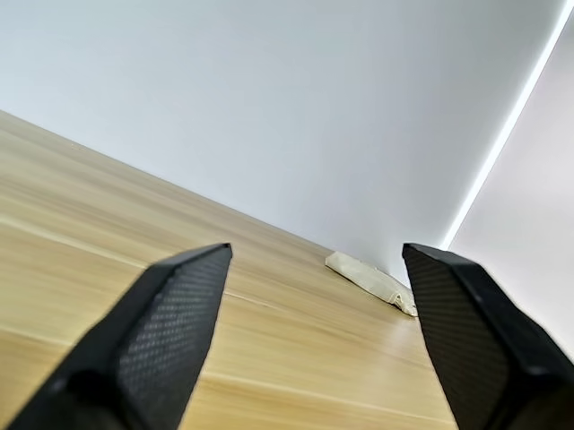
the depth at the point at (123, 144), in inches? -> 21.4 in
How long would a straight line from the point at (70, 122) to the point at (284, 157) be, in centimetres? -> 41.7 cm
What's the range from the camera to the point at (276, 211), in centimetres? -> 66.9 cm
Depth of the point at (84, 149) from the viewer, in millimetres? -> 531 mm
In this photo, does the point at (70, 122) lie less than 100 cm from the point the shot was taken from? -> yes
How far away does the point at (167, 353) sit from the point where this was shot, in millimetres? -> 67 mm
